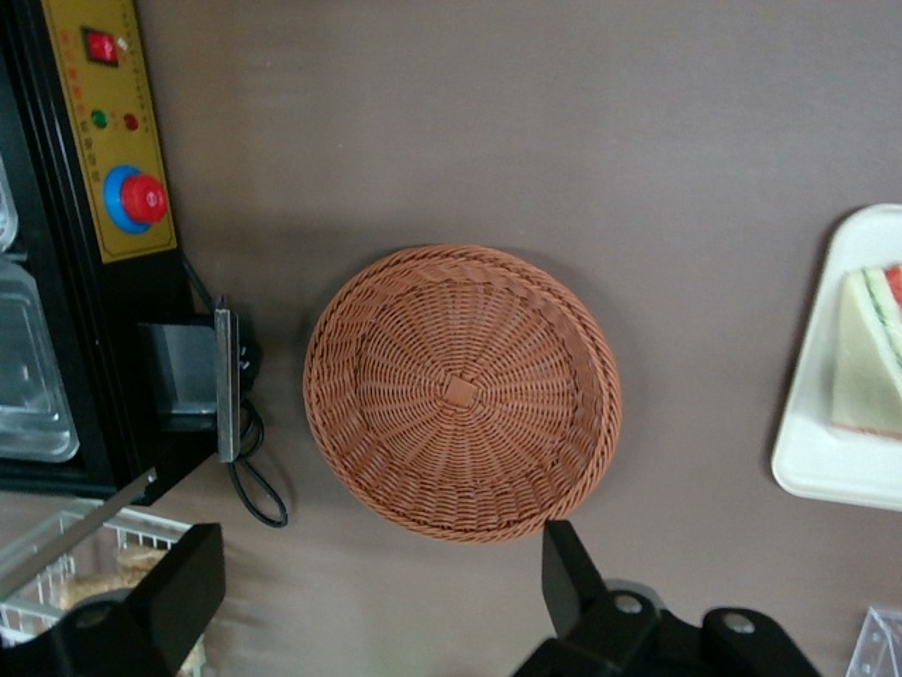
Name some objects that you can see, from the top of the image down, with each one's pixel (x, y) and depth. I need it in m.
clear plastic container: [9, 219], 0.434 m
sandwich: [867, 378], 0.470 m
brown wicker basket: [461, 394], 0.534 m
clear plastic container: [35, 418], 0.515 m
white rectangular plate: [815, 459], 0.502 m
clear plastic container: [119, 553], 0.678 m

